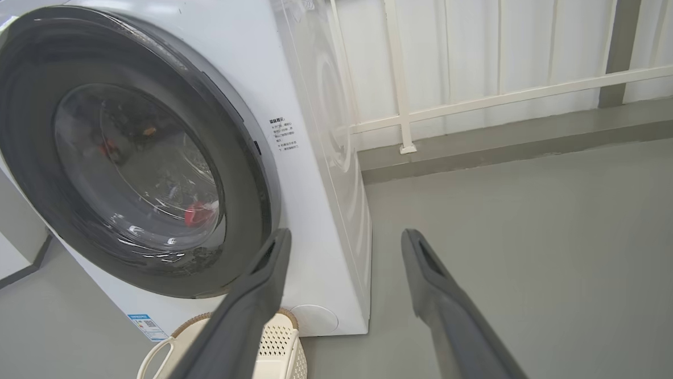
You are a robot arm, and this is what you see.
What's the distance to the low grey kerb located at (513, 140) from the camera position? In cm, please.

approx. 119.8 cm

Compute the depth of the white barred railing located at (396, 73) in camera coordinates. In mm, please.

approx. 1240 mm

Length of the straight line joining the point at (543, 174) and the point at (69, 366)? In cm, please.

approx. 171.0 cm

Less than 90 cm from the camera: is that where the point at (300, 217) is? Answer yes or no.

yes

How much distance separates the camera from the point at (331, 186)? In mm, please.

approx. 480 mm

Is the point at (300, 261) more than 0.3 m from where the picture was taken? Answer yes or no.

yes

